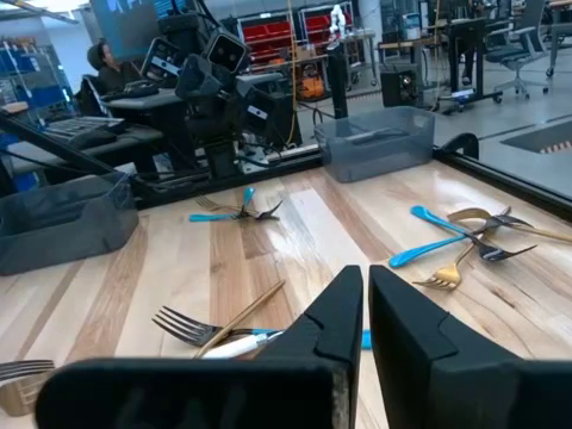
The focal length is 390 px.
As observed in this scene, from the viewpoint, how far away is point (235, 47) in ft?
1.836

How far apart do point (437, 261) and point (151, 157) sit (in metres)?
1.002

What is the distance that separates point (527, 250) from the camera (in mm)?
369

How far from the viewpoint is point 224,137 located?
71.8 centimetres

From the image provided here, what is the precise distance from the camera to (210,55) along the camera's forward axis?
55.4 centimetres

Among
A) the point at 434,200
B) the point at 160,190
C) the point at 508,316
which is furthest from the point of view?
the point at 160,190

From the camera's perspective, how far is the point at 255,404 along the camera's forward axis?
36 millimetres

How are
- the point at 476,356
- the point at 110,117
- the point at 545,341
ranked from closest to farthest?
the point at 476,356, the point at 545,341, the point at 110,117

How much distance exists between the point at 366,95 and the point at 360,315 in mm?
4882

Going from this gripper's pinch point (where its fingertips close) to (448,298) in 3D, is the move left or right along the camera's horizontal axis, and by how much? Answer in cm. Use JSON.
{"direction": "right", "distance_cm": 12.3}

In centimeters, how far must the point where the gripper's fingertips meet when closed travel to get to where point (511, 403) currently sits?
7.3

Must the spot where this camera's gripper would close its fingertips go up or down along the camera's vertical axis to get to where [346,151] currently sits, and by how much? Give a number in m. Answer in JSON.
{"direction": "up", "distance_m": 0.122}

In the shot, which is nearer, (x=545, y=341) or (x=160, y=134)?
(x=545, y=341)

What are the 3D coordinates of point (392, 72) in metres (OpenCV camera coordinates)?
(1.233, -1.644, 4.367)

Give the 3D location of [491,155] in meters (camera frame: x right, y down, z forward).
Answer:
(1.642, -0.473, 2.933)

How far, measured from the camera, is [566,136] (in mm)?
2934

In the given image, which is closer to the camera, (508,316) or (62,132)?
(508,316)

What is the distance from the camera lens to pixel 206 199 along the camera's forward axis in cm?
71.1

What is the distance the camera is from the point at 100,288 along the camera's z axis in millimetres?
485

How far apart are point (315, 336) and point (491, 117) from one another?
14.410ft

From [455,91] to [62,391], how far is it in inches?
193.34

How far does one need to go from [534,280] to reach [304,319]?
0.341m

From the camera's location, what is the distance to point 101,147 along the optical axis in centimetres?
110.7

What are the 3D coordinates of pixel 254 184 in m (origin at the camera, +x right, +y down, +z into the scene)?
(-0.057, -0.057, 0.739)

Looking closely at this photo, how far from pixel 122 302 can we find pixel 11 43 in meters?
4.375

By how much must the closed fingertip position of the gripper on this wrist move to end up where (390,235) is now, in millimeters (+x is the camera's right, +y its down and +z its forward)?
(103, 6, 351)

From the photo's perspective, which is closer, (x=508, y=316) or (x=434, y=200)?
(x=508, y=316)
